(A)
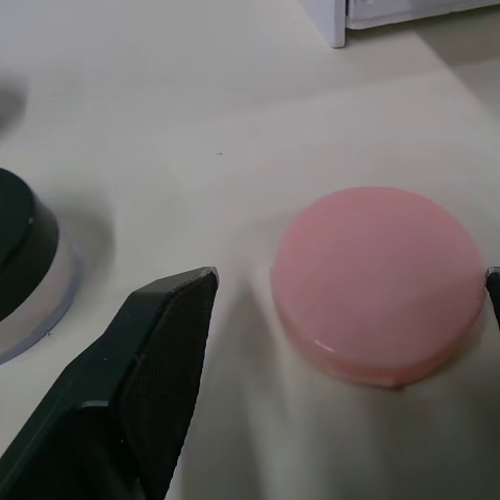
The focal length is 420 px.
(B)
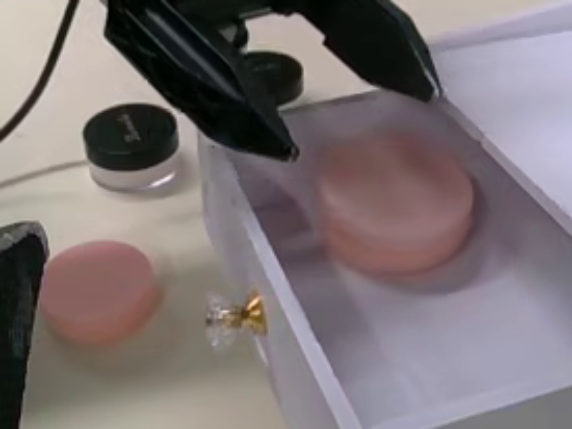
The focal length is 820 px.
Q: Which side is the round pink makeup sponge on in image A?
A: right
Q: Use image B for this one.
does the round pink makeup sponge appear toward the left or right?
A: left
